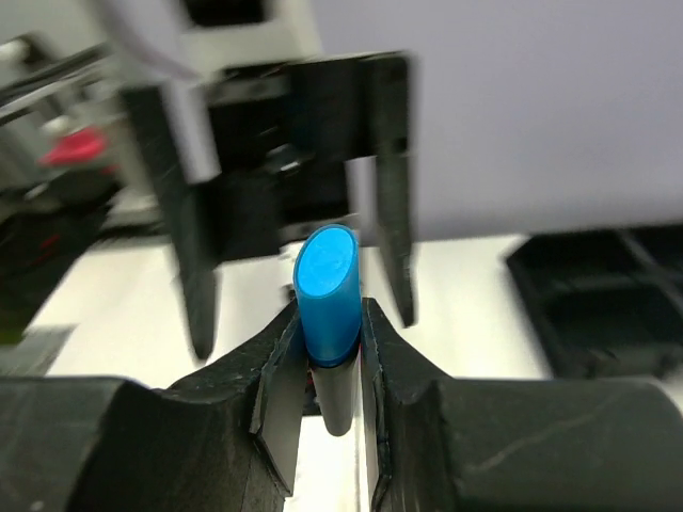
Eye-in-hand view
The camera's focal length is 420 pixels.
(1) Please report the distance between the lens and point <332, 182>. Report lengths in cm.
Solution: Approximately 23.5 cm.
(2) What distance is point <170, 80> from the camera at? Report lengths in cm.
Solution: Approximately 66.3 cm.
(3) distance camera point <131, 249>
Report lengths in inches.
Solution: Approximately 35.9 in.
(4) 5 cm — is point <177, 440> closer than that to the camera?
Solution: Yes.
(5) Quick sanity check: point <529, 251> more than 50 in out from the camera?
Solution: No.
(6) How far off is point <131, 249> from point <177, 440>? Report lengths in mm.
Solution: Approximately 996 mm.
